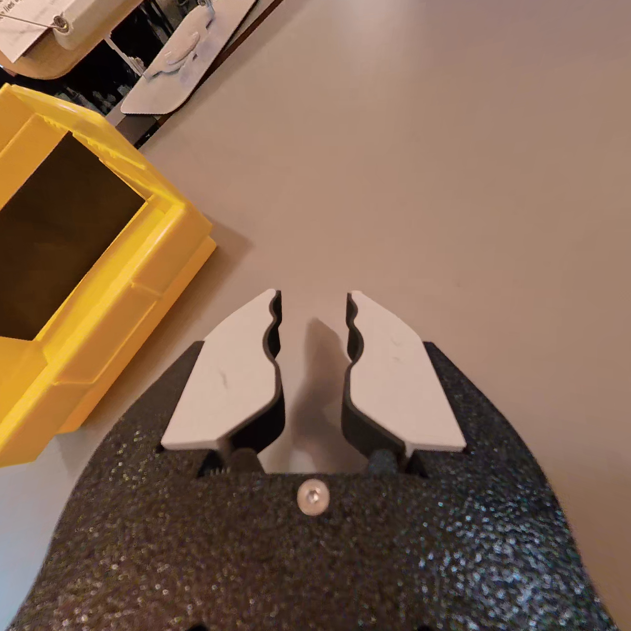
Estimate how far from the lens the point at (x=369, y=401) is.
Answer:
7.2 cm
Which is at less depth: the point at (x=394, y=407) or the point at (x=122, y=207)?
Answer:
The point at (x=394, y=407)
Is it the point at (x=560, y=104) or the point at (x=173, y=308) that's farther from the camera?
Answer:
The point at (x=173, y=308)
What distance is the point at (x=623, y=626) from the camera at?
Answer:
8.6 cm
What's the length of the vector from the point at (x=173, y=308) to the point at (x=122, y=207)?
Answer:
14.0 cm
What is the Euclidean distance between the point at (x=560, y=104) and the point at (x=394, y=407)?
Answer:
20.8 cm
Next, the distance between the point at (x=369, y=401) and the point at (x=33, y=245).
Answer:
32.2 cm
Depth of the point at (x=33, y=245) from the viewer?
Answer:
23.4 cm
